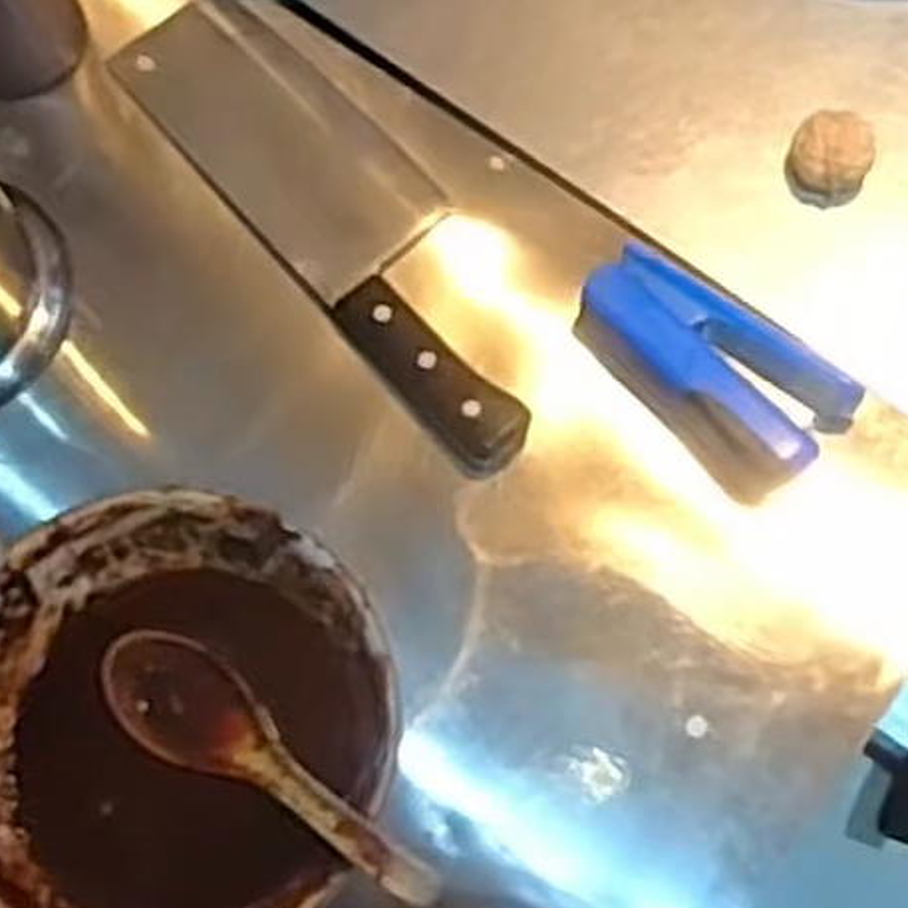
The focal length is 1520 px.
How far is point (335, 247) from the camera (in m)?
0.665
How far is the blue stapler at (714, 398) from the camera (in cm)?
64.2
